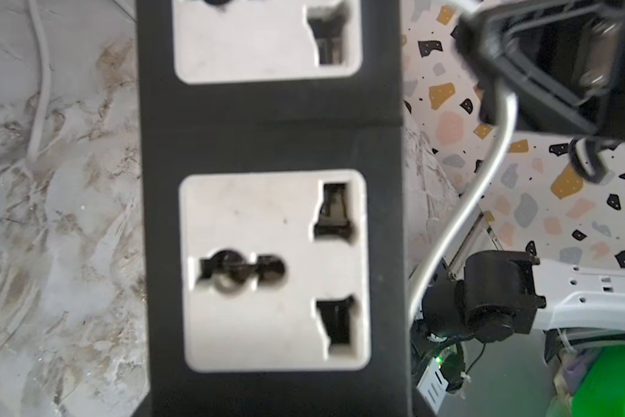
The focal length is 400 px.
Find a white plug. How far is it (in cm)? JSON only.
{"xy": [274, 231], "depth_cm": 6.5}
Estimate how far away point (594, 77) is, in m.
0.187
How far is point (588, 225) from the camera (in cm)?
69.6
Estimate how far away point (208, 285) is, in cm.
6.6
